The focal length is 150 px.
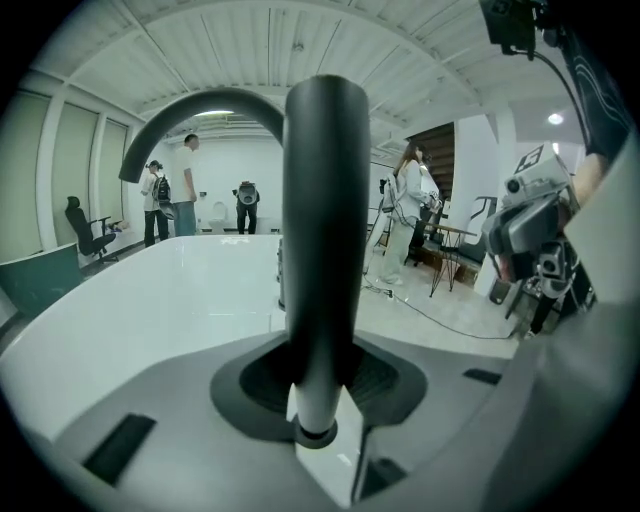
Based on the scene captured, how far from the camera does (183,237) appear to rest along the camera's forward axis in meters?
0.740

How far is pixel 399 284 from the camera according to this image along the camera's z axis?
62.46 inches

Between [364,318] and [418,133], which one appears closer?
[364,318]

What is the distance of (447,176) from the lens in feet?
9.155

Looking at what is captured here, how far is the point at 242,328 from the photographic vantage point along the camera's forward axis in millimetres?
709

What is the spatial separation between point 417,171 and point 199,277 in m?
1.997

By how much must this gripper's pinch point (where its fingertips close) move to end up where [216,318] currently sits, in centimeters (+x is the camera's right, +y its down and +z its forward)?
(-59.6, 30.6, 61.9)

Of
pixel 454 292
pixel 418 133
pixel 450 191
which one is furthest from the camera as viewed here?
pixel 450 191

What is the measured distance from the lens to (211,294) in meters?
0.770

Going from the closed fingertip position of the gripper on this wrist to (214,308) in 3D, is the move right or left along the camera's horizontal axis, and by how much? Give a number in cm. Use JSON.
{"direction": "left", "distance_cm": 62.8}

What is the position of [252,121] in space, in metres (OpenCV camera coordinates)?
(-1.475, -2.952, 2.506)

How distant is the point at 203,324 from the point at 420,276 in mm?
2338

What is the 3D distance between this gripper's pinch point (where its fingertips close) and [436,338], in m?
1.255

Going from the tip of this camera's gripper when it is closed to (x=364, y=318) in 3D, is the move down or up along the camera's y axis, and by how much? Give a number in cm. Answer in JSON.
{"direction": "down", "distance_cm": 42.3}

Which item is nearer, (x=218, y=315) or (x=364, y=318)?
(x=218, y=315)

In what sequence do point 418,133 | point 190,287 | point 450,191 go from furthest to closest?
1. point 450,191
2. point 418,133
3. point 190,287

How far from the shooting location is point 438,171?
2.904m

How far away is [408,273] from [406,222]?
0.847 meters

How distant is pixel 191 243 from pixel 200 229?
149.86 inches

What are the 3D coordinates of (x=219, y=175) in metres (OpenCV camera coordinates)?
(-2.623, -2.103, 3.265)

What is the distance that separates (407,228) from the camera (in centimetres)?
143.7

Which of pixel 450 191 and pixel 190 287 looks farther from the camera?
pixel 450 191

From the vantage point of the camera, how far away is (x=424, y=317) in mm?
1070

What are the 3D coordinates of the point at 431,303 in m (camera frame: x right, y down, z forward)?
(1.098, 0.472, 1.254)

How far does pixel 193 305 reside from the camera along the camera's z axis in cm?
70.7

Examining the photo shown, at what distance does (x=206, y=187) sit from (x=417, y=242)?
5.002 metres

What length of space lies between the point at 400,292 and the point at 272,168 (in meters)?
3.992
